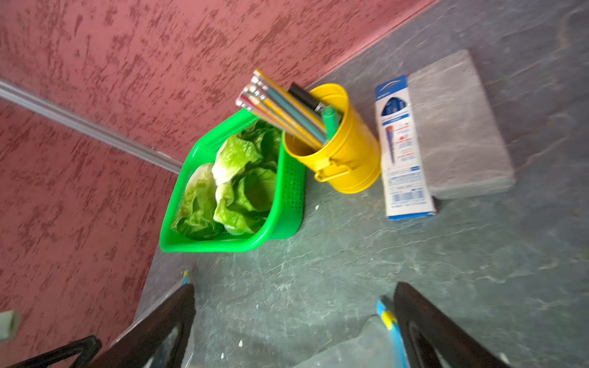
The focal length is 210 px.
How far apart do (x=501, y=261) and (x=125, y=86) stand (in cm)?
78.5

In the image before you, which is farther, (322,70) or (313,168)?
(322,70)

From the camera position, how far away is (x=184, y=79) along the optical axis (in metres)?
0.521

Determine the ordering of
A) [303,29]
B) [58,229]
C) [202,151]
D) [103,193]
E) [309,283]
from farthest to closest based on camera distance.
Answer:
[103,193] > [58,229] > [202,151] > [303,29] > [309,283]

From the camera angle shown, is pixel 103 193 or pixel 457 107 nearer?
pixel 457 107

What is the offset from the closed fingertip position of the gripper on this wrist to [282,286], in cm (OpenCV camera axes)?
(-1.3, 10.5, 22.9)

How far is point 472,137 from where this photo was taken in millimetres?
204

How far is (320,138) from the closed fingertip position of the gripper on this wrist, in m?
0.190

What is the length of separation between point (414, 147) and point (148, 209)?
2.838ft

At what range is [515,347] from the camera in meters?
0.163

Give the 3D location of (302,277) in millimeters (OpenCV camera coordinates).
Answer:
(18, 135, 308)

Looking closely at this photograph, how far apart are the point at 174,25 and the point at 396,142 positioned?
0.464m

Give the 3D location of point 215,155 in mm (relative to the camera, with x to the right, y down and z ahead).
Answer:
(-203, -62, 560)

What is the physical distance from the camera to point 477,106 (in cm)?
21.0

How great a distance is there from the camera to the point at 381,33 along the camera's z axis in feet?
1.324

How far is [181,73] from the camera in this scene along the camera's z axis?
1.656 feet

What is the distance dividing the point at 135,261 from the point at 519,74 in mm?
982

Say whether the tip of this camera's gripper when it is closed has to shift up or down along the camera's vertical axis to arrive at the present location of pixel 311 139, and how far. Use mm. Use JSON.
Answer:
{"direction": "up", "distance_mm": 98}

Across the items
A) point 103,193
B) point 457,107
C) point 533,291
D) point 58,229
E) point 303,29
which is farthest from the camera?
point 103,193

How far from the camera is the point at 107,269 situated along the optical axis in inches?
25.30

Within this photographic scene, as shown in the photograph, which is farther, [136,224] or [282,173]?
[136,224]

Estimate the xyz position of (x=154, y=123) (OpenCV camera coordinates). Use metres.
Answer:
(-0.443, -0.173, 0.670)

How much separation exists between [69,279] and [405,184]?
2.828 feet

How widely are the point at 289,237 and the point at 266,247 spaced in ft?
0.208

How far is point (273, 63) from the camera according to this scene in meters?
0.471

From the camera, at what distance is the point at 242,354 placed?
12.83 inches

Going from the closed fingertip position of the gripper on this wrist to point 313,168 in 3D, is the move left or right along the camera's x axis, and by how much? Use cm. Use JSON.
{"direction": "right", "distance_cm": 2.7}
